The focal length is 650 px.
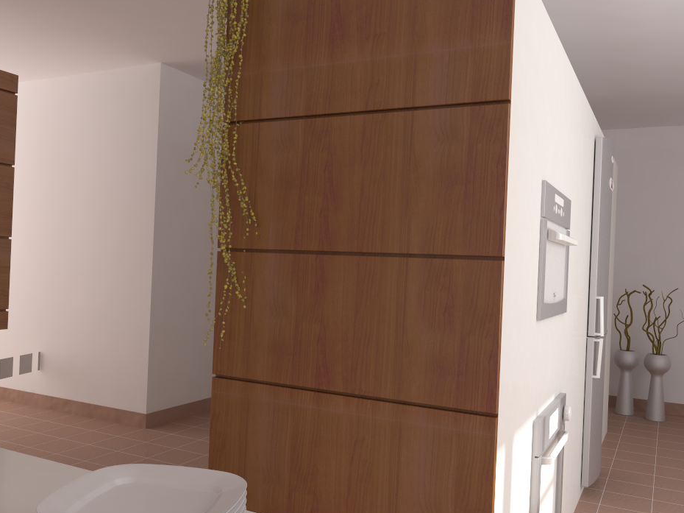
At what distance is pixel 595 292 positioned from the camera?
344cm

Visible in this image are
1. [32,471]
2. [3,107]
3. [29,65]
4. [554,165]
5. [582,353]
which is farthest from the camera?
[29,65]

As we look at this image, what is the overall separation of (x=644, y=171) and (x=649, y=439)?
238 centimetres

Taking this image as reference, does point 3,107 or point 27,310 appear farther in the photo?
point 27,310

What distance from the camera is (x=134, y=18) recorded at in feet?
12.0

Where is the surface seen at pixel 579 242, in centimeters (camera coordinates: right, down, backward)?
(111, -6, -306)

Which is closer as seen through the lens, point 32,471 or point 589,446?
point 32,471

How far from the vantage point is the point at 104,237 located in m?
4.64

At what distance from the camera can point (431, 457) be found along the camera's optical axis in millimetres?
1729

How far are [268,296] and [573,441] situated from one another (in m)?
1.89

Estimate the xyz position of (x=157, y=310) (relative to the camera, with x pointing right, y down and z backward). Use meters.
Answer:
(-1.28, 0.37, -4.48)

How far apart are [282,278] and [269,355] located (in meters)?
0.24

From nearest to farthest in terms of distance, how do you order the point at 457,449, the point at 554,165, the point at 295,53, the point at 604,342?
the point at 457,449 < the point at 295,53 < the point at 554,165 < the point at 604,342

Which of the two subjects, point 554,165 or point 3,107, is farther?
point 3,107

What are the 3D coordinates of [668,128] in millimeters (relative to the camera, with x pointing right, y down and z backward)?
(2849, -1118, -5761)

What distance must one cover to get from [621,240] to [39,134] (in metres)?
4.98

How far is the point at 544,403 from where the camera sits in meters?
2.32

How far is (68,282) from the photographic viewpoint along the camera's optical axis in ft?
15.7

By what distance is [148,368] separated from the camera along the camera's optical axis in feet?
14.5

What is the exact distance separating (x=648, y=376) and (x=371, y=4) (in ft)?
16.5

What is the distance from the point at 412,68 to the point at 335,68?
0.24 metres

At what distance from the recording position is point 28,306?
16.3 feet

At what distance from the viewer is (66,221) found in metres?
4.81
